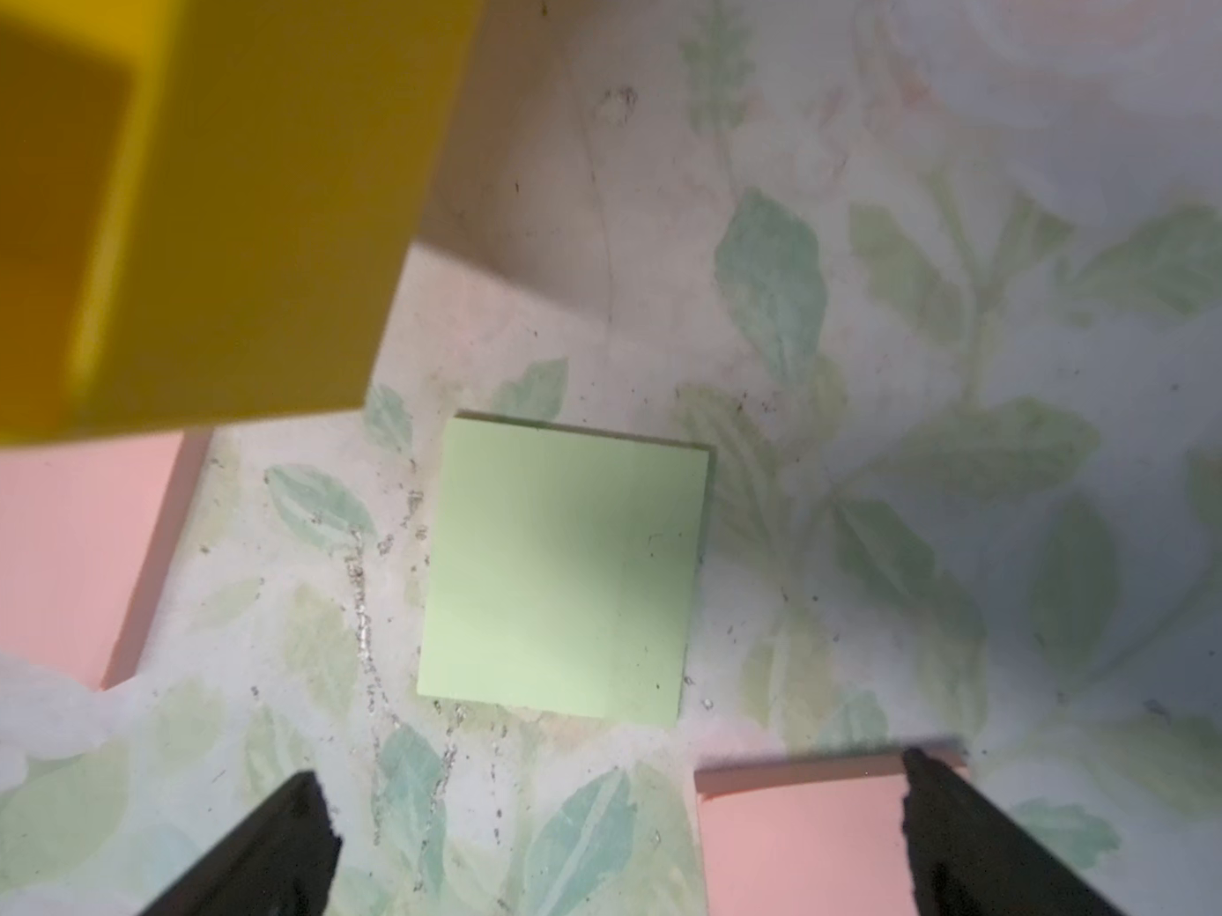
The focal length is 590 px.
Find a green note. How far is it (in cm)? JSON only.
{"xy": [566, 513], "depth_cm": 17.7}
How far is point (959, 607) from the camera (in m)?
0.175
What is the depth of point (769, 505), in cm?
17.6
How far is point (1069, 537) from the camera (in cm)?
17.4
